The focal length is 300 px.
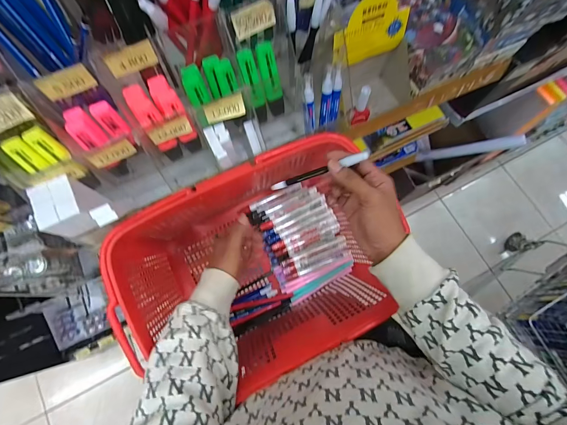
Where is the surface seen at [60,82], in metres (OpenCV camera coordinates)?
(-0.240, -0.139, 0.321)

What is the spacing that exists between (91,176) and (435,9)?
58.1 centimetres

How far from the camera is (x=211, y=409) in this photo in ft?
1.13

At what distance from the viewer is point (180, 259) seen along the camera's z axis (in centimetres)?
60.2

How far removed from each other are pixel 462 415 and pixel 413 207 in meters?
1.42

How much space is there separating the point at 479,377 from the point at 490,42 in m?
0.46

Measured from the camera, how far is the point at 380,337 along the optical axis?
467mm

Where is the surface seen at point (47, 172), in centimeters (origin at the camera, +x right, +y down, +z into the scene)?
(-28.4, -4.7, 35.9)

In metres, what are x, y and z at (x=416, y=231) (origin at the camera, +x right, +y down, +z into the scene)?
(0.716, 0.101, 1.610)

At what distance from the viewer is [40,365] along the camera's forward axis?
3.276ft

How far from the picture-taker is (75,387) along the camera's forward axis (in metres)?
1.27

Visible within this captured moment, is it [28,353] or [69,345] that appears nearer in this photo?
[28,353]

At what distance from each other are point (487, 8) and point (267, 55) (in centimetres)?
31.8

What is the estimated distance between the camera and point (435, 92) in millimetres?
514

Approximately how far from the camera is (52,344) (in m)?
1.04

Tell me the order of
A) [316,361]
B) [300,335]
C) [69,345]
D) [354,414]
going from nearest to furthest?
[354,414], [316,361], [300,335], [69,345]

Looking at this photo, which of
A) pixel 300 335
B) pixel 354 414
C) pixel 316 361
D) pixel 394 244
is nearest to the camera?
pixel 354 414

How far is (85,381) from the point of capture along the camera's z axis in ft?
4.22

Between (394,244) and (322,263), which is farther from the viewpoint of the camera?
(322,263)

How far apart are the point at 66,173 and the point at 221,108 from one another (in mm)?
204

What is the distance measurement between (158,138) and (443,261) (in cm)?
152.7

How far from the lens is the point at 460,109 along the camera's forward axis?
71.6 cm

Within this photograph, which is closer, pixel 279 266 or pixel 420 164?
pixel 279 266
